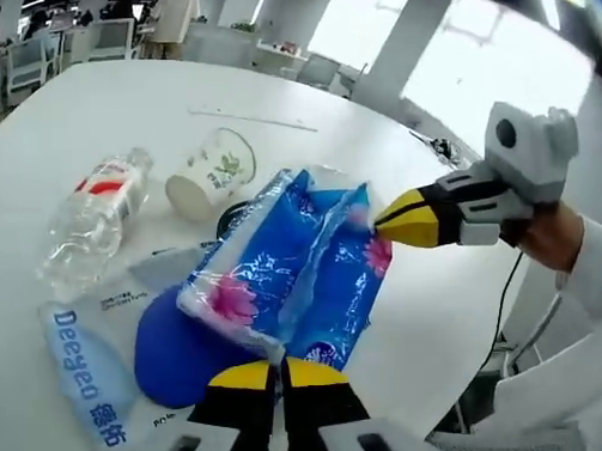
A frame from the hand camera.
(1) Looking at the blue flowered tissue pack at column 289, row 284, how wide is it?
Solution: 10.5 centimeters
(2) Looking at this photo, is the blue flowered tissue pack at column 289, row 284 or the paper cup at column 222, row 166 farther from where the picture was taken?
Solution: the paper cup
